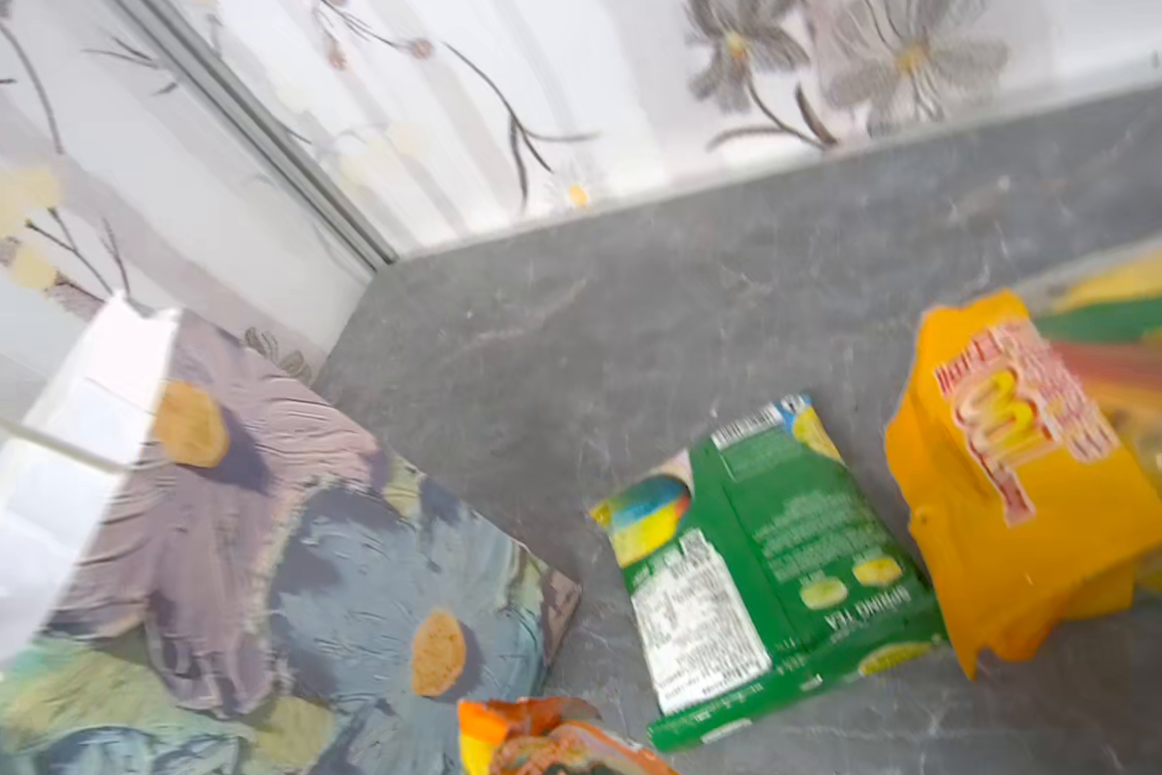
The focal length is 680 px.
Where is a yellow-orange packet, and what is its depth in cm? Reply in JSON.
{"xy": [1121, 438], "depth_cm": 20.7}
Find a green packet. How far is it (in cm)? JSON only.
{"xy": [769, 561], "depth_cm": 31.6}
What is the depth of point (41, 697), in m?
0.194
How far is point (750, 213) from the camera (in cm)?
48.1
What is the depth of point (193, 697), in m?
0.222
